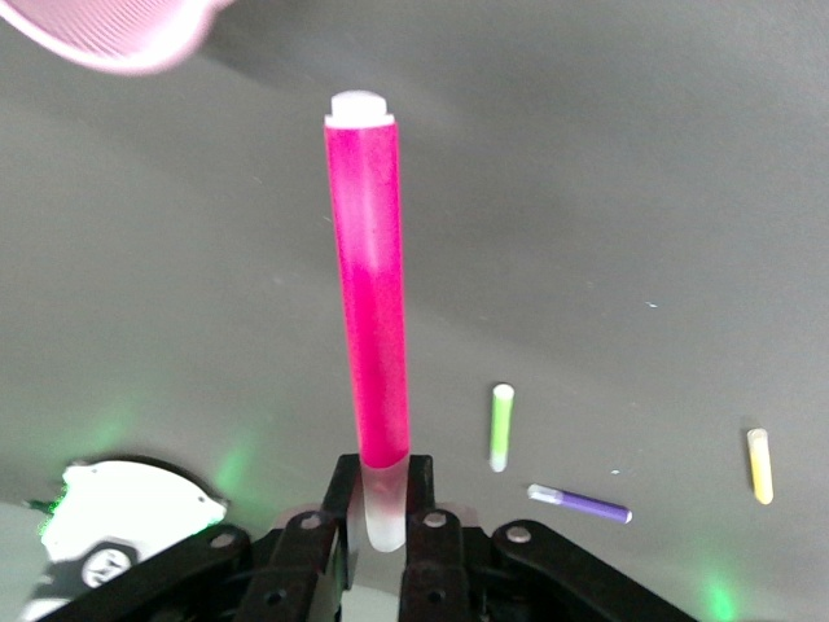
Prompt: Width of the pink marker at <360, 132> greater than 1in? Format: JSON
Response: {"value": false}

